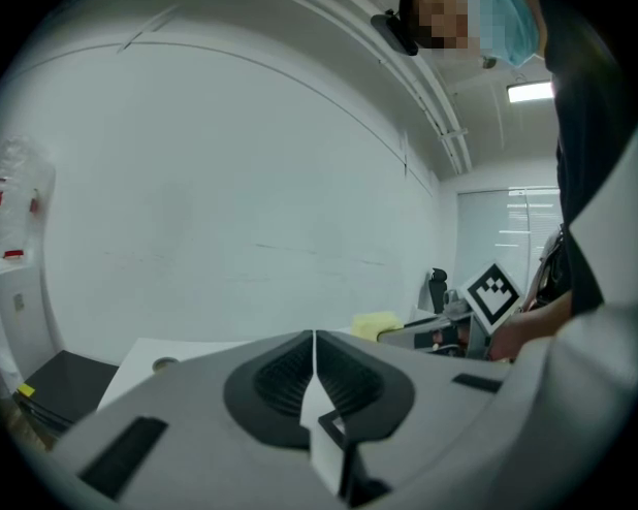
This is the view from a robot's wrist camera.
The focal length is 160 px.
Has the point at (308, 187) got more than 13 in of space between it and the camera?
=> yes
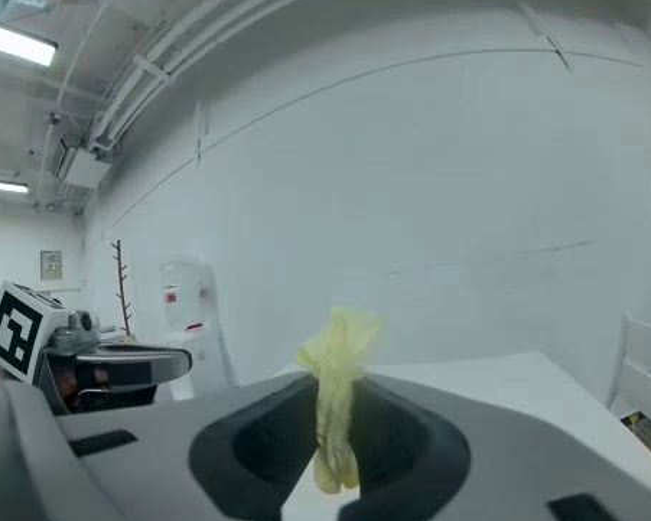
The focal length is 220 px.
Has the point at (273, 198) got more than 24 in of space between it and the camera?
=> yes
